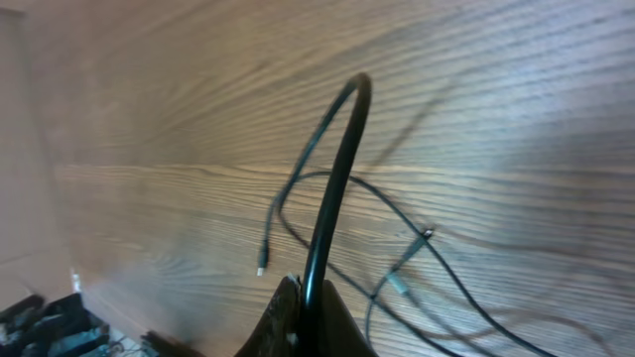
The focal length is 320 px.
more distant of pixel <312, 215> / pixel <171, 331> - pixel <171, 331>
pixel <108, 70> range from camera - 585 millimeters
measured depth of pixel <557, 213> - 230 millimeters
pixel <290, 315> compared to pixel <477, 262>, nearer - pixel <290, 315>
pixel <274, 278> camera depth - 424 millimeters
